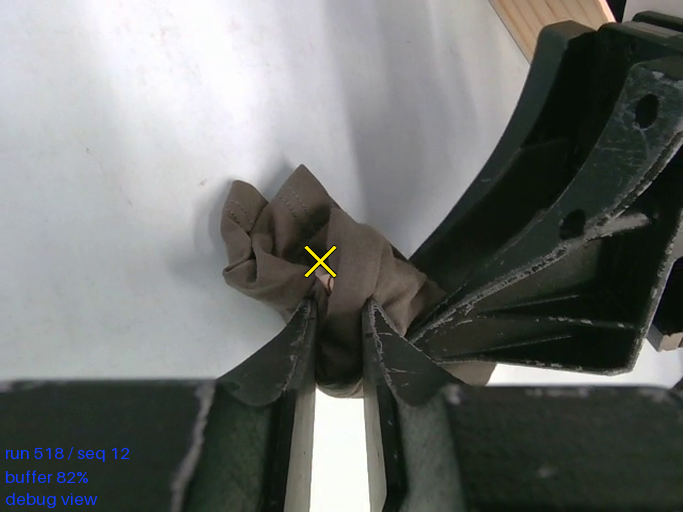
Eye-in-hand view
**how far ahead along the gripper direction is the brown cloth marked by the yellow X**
It's 0.019 metres.

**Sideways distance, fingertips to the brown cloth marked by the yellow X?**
It comes to 0.006 metres to the left.

